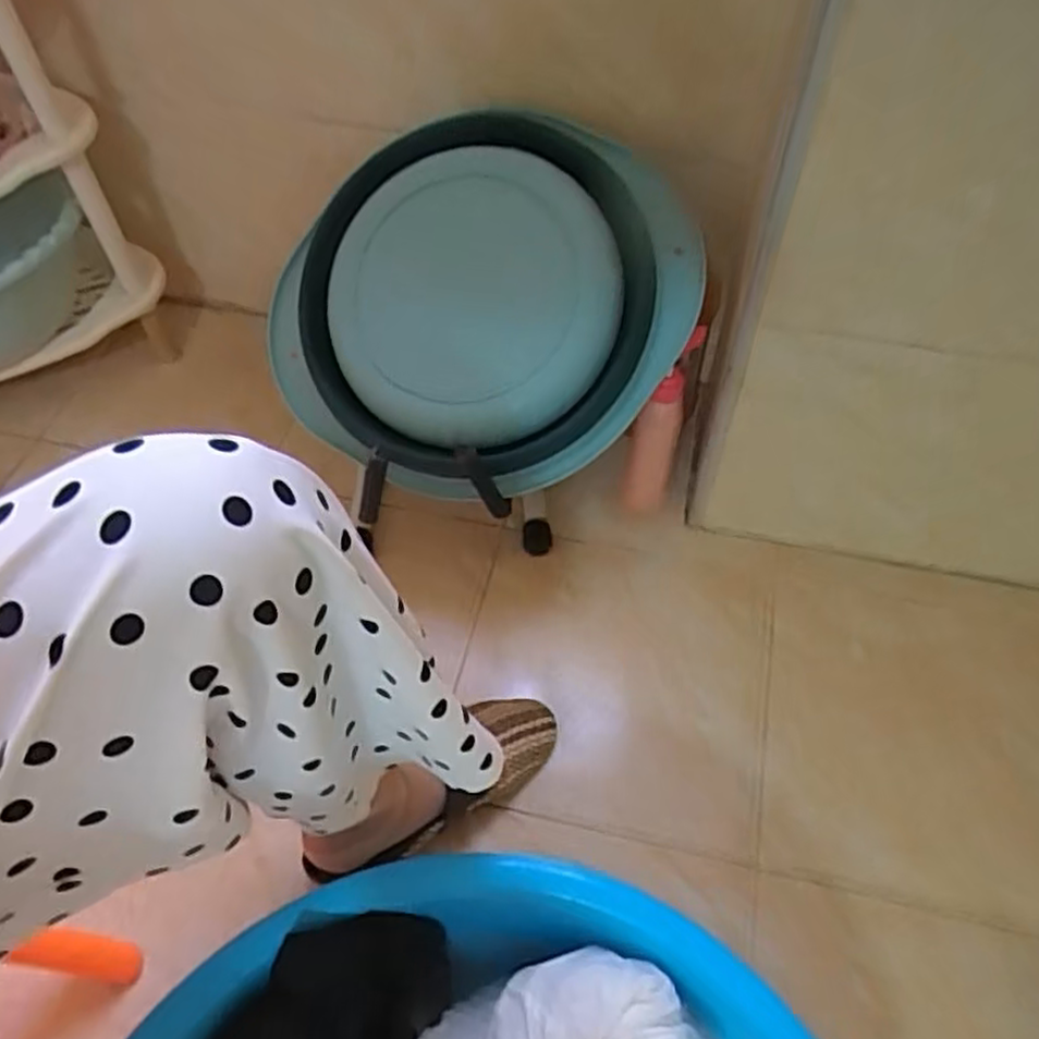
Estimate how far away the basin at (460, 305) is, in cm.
73.7
